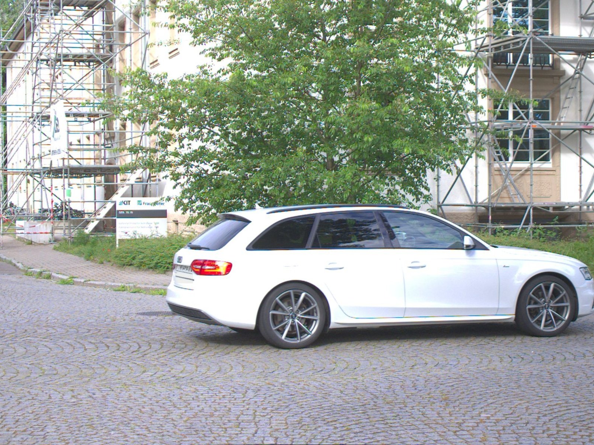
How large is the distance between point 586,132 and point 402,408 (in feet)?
86.6

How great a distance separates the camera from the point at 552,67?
34178 millimetres

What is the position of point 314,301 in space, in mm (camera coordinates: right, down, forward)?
(171, 775, 12511)

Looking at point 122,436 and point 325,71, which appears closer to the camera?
point 122,436

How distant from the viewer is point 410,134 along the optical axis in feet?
82.5

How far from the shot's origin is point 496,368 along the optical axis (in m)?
11.2

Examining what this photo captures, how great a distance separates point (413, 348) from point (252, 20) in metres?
14.4

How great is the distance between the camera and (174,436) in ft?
26.2

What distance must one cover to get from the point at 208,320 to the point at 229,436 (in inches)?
165

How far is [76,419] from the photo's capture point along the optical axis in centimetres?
858

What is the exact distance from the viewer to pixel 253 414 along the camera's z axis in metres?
8.89

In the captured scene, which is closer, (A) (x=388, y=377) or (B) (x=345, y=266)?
(A) (x=388, y=377)

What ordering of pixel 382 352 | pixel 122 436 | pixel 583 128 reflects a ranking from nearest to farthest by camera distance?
pixel 122 436, pixel 382 352, pixel 583 128

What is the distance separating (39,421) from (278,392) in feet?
6.94

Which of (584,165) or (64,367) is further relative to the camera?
(584,165)

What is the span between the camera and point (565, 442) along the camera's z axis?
26.2ft

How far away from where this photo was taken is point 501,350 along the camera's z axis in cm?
1248

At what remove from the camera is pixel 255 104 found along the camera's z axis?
1010 inches

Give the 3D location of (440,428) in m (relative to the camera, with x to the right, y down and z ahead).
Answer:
(0.96, 1.36, 8.50)

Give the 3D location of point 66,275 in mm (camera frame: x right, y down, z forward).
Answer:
(-4690, 1065, 25822)

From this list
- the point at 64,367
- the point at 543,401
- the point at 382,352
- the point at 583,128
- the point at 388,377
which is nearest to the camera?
the point at 543,401

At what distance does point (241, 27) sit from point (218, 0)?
0.83 metres

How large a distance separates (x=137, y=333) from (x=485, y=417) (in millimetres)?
5914
